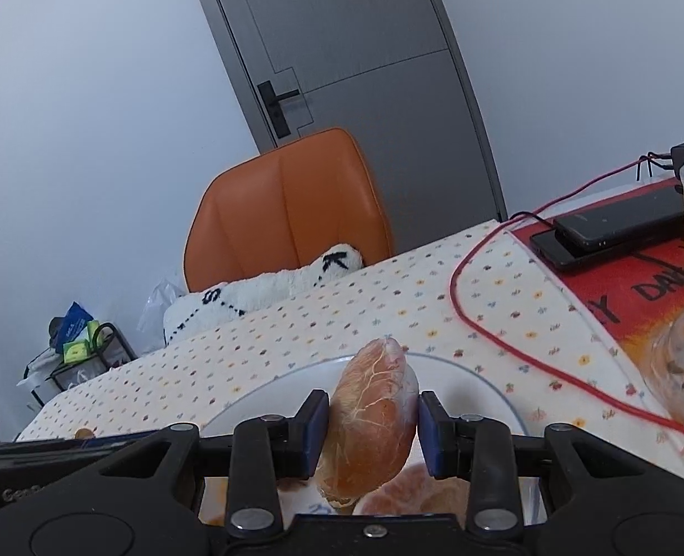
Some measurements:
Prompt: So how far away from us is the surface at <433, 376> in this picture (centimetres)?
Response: 21.8 cm

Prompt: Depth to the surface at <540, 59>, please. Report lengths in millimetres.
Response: 926 mm

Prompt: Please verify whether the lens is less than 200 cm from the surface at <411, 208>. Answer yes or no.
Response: yes

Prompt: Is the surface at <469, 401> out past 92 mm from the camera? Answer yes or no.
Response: yes

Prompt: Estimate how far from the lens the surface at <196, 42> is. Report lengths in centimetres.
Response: 138.7 cm

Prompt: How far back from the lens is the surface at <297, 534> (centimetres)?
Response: 5.3 cm

